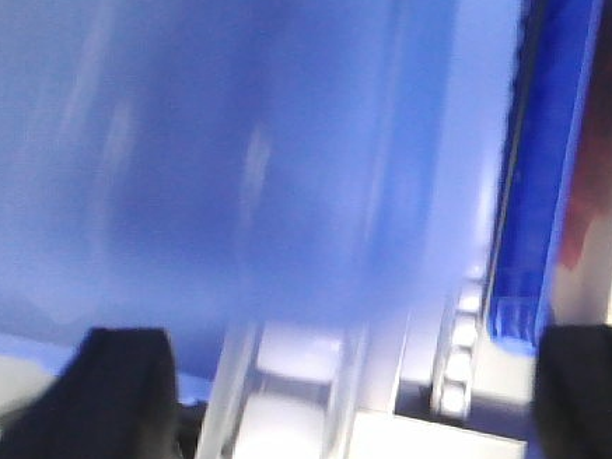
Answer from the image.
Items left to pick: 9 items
**Question:** please estimate depth for the point at x=252, y=216
[centimetres]
**Answer:** 28

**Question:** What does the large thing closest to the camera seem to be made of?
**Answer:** Plastic, by the look of it.

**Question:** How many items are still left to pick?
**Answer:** 9 items.

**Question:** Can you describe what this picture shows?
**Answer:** A large, blurry, translucent blue object fills most of the view above pale track-like strips, with a darker blue bar on the right and dark gripper tips at the bottom corners.

**Question:** checking depth order, the point at x=104, y=371 or the point at x=220, y=39 nearer the camera?
**Answer:** point at x=104, y=371

**Question:** How far away from the viewer does the point at x=297, y=265 sit, in centimetres?
**Answer:** 29

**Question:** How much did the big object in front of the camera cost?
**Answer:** I can't tell its price from the photo.

**Question:** The point at x=181, y=83 is how far from the camera, in centimetres?
**Answer:** 26

